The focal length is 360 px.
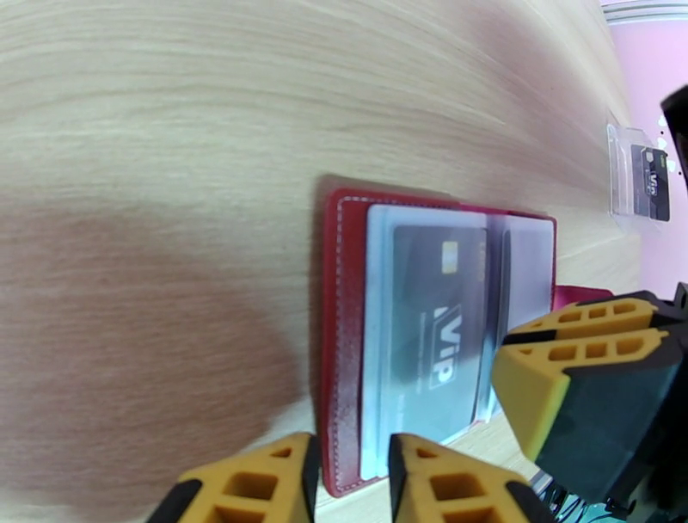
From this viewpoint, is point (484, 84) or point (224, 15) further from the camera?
point (484, 84)

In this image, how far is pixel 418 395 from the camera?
0.119m

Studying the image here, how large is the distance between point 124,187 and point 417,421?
11.8cm

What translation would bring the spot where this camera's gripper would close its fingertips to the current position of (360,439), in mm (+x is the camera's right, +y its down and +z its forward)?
(2, 7, 18)

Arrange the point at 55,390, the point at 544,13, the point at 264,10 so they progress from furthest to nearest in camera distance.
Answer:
the point at 544,13 → the point at 264,10 → the point at 55,390

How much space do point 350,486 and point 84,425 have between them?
0.294 ft

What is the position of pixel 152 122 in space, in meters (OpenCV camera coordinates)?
(-0.047, -0.036, 0.073)

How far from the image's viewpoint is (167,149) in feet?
0.250

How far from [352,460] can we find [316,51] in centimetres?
13.2

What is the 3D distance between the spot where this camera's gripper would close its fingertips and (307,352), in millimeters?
31

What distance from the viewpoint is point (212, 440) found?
0.088 metres

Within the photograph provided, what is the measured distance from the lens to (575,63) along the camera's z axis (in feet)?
0.771

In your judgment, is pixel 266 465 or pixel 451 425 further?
pixel 451 425

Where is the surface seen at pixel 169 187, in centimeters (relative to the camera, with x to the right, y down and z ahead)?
(-4.3, -2.0, 7.8)

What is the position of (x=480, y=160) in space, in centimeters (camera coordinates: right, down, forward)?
(5.8, -4.7, 14.4)

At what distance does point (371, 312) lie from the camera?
10.5 cm

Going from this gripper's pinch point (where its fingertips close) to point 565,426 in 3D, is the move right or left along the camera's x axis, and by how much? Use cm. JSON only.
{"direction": "right", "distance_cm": 6.3}

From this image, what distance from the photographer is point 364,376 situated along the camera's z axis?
4.18 inches

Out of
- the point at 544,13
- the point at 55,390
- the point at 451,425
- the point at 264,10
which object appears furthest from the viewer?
the point at 544,13

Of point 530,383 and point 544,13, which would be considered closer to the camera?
point 530,383

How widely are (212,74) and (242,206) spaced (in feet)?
0.122

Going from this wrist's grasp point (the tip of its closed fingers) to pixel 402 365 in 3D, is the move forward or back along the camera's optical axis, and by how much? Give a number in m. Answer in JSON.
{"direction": "forward", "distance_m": 0.023}

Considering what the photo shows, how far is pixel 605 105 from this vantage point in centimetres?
29.2

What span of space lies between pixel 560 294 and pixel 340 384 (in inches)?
6.20

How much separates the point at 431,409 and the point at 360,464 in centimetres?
3.3

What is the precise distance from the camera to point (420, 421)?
122 millimetres

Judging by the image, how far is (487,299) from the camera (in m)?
0.138
